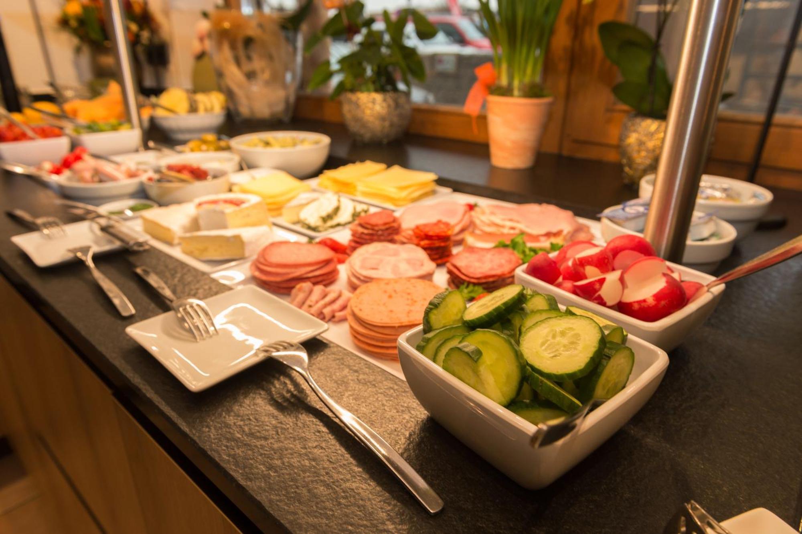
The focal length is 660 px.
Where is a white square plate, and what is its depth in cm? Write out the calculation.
Position in the image: (232, 342)
Opposite edges: (147, 351), (324, 322)
Span in the image = sqrt((324 - 147)**2 + (351 - 322)**2) = 179 px
Actual span ~ 16.8 cm
Depth = focal length * actual span / span in the image = 660 * 16.8 / 179 = 61.9 cm
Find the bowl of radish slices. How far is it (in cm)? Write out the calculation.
Position in the image: (625, 287)
Opposite edges: (523, 264), (712, 309)
Span in the image = sqrt((712 - 523)**2 + (309 - 264)**2) = 194 px
Actual span ~ 16.6 cm
Depth = focal length * actual span / span in the image = 660 * 16.6 / 194 = 56.5 cm
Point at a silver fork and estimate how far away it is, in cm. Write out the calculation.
Position in the image: (357, 427)
Opposite edges: (273, 343), (440, 508)
Span in the image = sqrt((440 - 273)**2 + (508 - 343)**2) = 235 px
Actual span ~ 17.2 cm
Depth = focal length * actual span / span in the image = 660 * 17.2 / 235 = 48.3 cm
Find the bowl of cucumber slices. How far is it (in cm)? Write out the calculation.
Position in the image: (525, 378)
Opposite edges: (400, 356), (648, 397)
Span in the image = sqrt((648 - 400)**2 + (397 - 356)**2) = 251 px
Actual span ~ 16.8 cm
Depth = focal length * actual span / span in the image = 660 * 16.8 / 251 = 44.2 cm
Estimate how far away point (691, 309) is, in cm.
54.8
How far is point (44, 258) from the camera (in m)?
0.806
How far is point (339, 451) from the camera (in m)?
0.492
